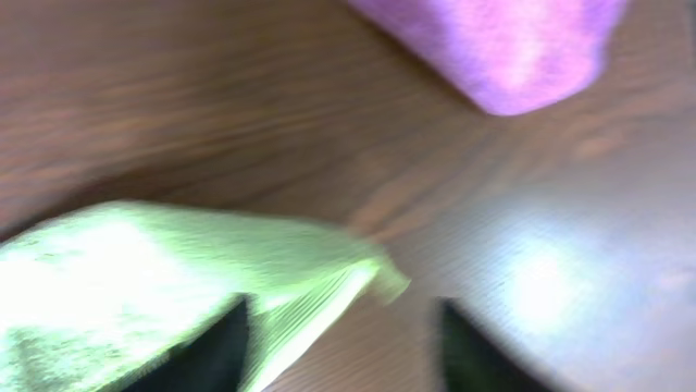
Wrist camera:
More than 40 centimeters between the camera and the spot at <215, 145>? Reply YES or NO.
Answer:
NO
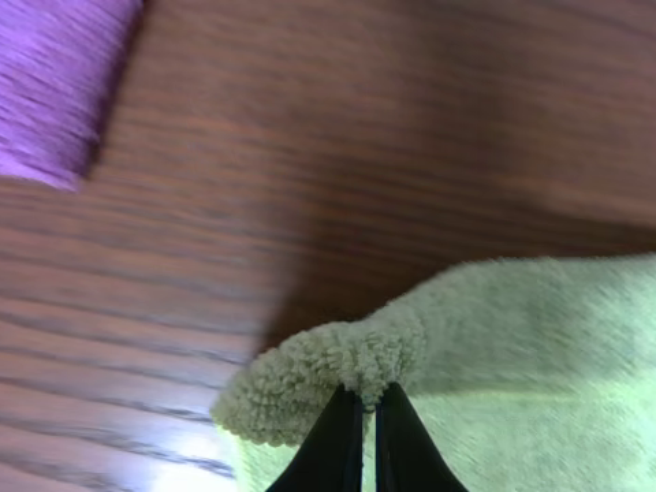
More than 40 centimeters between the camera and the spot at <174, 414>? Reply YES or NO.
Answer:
NO
